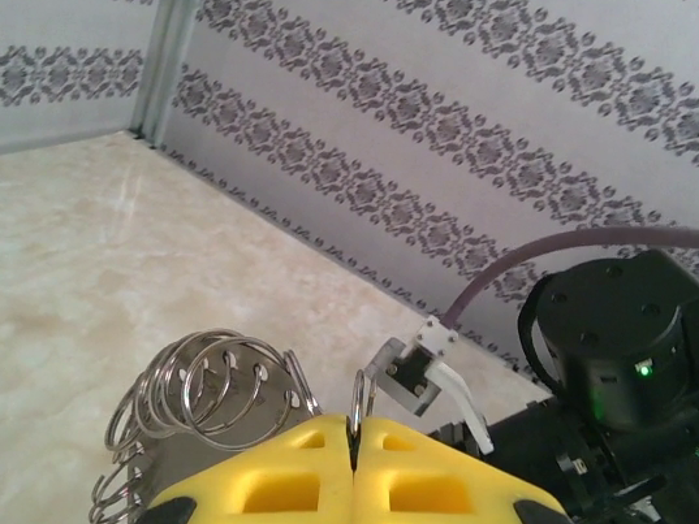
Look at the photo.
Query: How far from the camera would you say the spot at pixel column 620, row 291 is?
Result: around 223mm
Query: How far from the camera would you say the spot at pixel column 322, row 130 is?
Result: around 717mm
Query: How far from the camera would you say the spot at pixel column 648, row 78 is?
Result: around 563mm
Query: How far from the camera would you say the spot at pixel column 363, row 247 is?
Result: around 757mm
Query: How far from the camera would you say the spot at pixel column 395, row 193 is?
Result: around 712mm
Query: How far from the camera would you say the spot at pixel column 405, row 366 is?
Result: around 278mm
